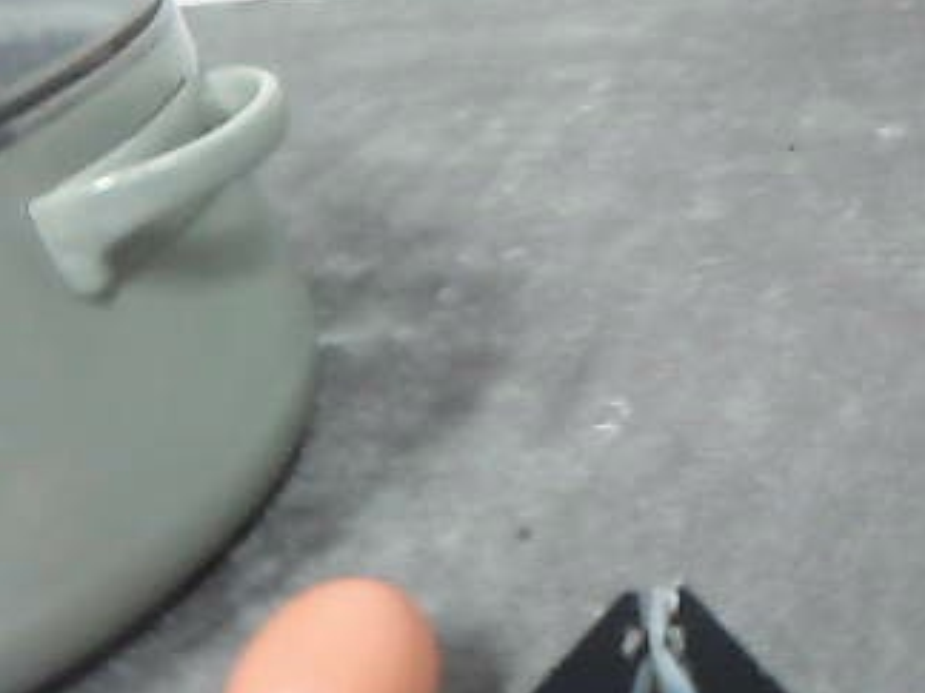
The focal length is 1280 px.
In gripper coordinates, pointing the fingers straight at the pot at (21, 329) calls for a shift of 139 mm left and 21 mm down.
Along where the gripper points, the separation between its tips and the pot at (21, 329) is 153 mm.
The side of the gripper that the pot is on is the left.
